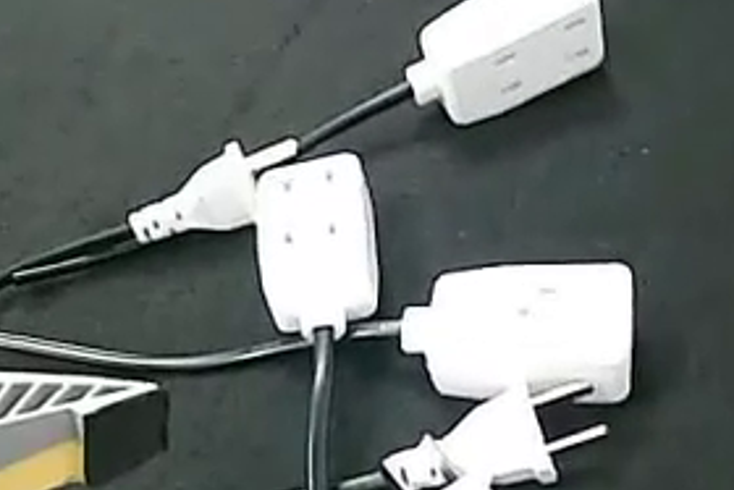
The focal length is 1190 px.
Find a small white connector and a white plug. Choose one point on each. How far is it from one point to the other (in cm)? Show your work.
Small white connector: pixel (318, 260), depth ≈ 30.0 cm
White plug: pixel (522, 37), depth ≈ 31.6 cm
Difference across the image ≈ 8.1 cm
Depth difference = 31.6 − 30.0 = 1.6 cm
Total distance = √(difference across the image² + depth difference²) = √(8.1² + 1.6²) = 8.3 cm
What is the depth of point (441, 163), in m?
0.321
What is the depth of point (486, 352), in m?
0.276
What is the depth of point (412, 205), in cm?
31.6
